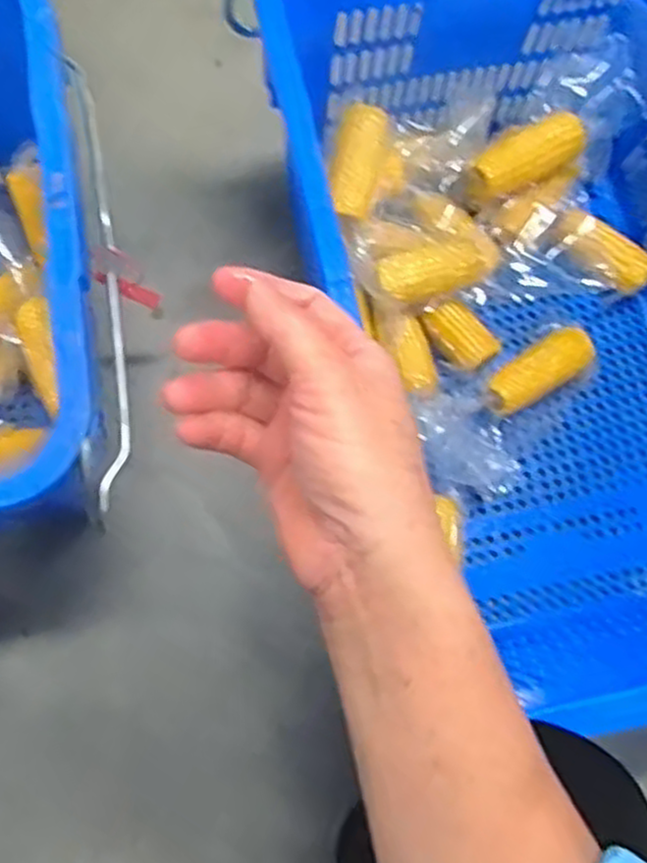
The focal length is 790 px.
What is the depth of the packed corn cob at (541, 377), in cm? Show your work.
Endpoints: (488, 407), (590, 338)
Actual size ≈ 12.3 cm
Size in the image = √((590 - 488)² + (407 - 338)²) = 123 px
Distance = focal length · actual size / size in the image = 790 · 12.3 / 123 = 79.0 cm
